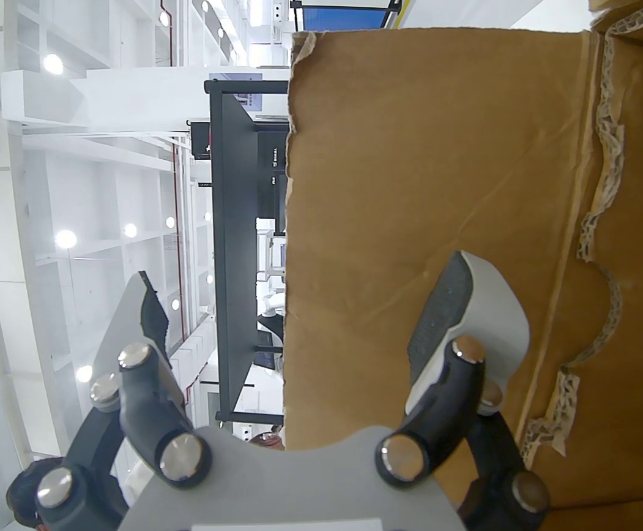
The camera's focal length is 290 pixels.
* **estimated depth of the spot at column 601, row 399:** 13.6 centimetres
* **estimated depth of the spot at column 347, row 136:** 11.9 centimetres
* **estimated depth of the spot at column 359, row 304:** 13.6 centimetres
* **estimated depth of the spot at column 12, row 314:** 298.4 centimetres
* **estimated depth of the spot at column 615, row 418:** 13.9 centimetres
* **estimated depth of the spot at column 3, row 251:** 283.5 centimetres
